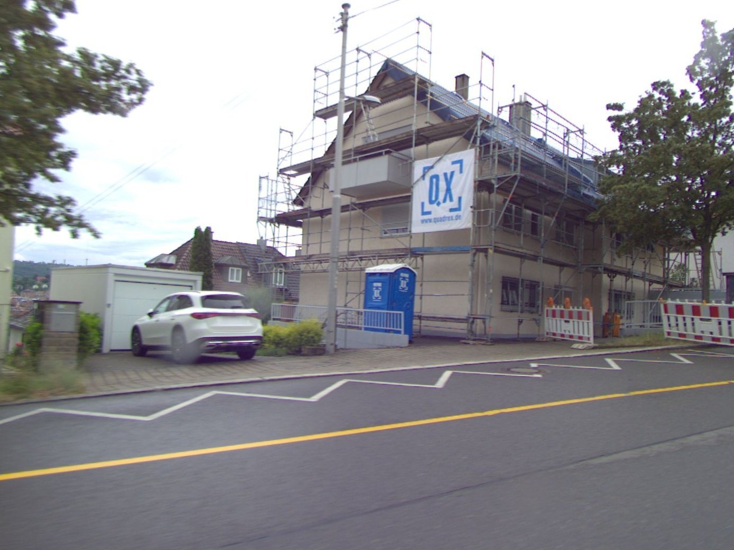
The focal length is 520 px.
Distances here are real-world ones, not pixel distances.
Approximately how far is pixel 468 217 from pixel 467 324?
3164 millimetres

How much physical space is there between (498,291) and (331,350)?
27.7 ft

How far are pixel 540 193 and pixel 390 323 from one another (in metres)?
6.98

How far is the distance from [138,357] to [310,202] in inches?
515

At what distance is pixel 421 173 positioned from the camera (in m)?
17.8

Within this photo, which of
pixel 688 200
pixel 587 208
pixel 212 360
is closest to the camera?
pixel 212 360

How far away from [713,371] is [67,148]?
10.5 metres

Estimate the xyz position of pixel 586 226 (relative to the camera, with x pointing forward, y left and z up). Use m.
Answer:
(23.30, -9.53, 2.04)

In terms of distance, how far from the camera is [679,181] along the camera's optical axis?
1384cm

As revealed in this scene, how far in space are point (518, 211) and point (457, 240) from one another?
2.29 m

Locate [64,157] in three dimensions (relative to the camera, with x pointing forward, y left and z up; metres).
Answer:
(7.06, 4.26, 1.59)

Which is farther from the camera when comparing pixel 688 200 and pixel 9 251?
pixel 688 200

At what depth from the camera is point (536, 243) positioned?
2127cm

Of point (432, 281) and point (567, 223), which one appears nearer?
point (432, 281)

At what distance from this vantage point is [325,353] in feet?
41.3

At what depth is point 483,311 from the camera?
18452mm

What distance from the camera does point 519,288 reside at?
2044 centimetres

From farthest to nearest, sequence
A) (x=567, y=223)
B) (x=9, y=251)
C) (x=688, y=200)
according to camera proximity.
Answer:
(x=567, y=223) → (x=688, y=200) → (x=9, y=251)

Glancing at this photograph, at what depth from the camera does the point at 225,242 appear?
40304 mm

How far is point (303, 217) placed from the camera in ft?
79.2

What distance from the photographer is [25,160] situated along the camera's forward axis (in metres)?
7.17

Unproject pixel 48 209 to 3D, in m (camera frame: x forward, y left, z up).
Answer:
(6.77, 4.30, 0.85)

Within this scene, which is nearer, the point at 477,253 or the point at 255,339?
the point at 255,339
